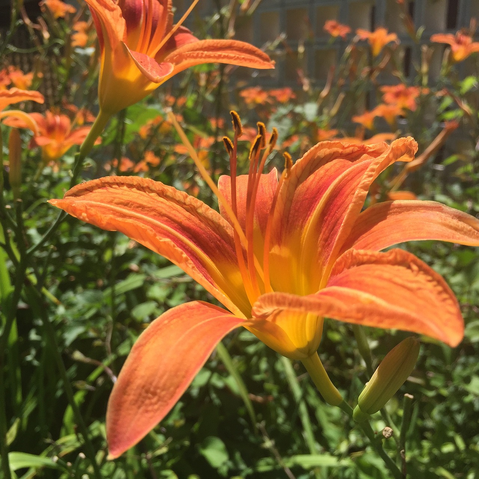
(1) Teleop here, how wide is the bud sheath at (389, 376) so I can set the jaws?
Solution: 10 millimetres
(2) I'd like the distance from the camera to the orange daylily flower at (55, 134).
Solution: 523 millimetres
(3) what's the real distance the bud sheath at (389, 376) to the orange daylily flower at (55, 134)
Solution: 386 millimetres
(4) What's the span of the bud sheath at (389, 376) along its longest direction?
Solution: 33 millimetres
